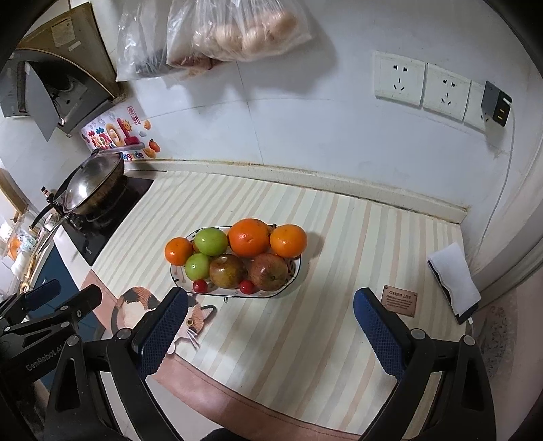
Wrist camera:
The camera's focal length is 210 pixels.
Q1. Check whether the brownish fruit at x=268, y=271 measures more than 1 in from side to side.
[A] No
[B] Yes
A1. [B] Yes

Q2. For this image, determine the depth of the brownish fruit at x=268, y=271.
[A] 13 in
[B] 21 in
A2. [A] 13 in

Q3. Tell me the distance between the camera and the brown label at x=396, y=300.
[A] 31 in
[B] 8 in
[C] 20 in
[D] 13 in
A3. [D] 13 in

